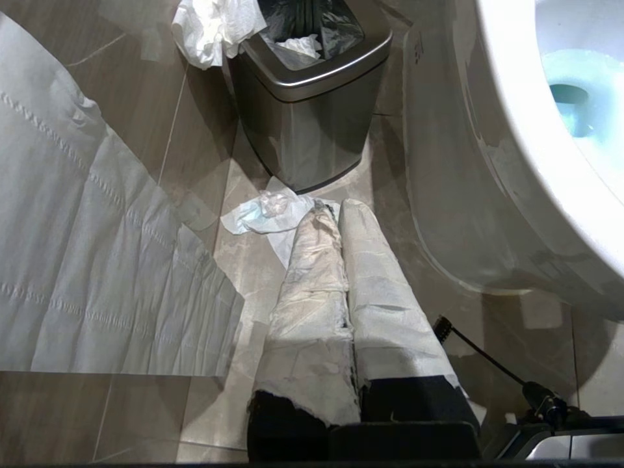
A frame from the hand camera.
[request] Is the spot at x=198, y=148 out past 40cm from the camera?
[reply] Yep.
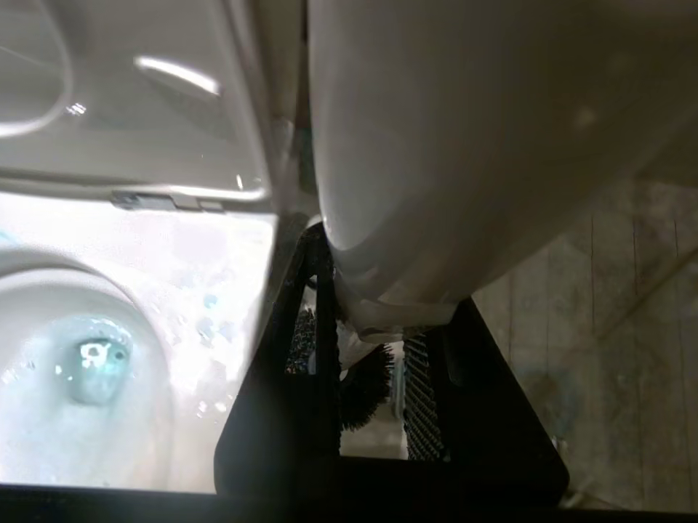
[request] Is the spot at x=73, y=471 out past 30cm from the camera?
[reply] Yep.
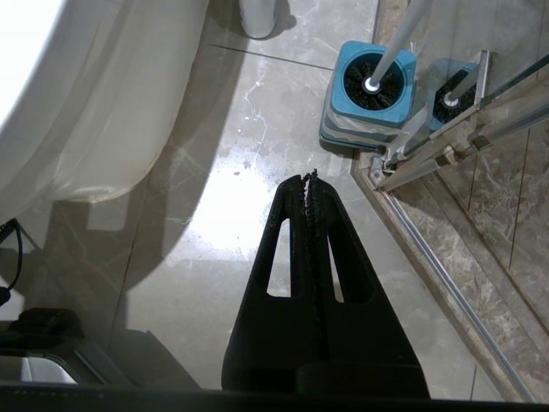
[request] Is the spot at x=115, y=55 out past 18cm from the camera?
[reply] Yep.
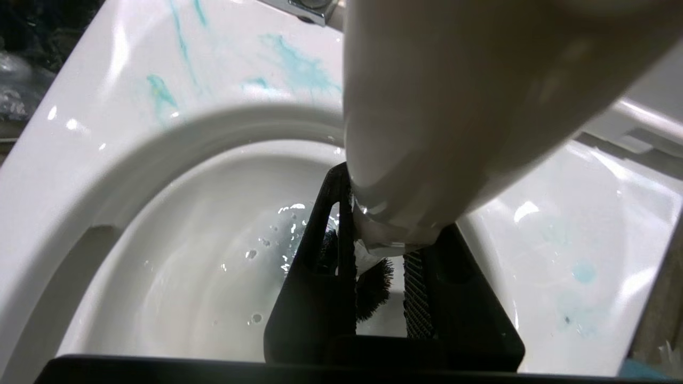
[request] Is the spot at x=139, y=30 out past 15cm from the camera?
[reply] Yep.
